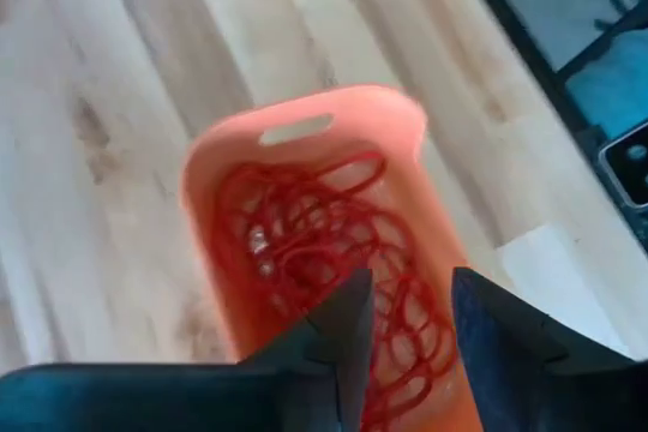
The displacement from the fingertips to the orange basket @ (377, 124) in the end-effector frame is one centimetre to the left, three centimetres up and nine centimetres forward.
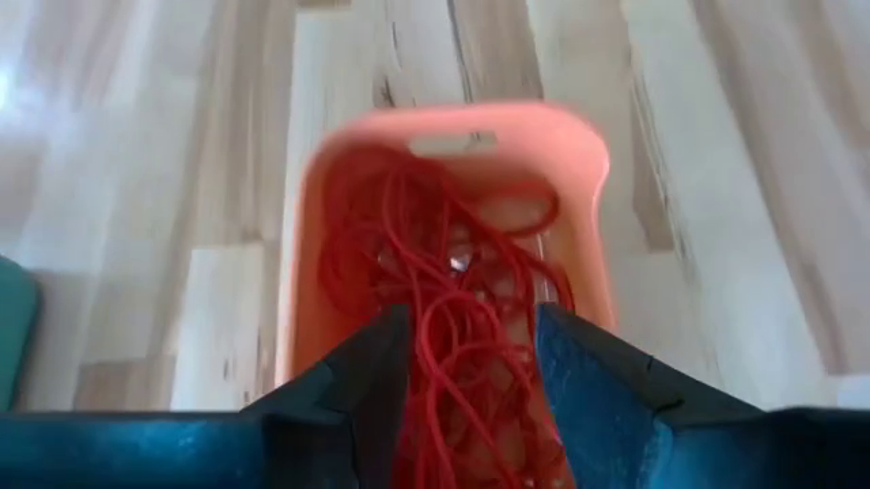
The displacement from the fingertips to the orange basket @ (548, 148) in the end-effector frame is three centimetres to the right, three centimetres up and seven centimetres forward.
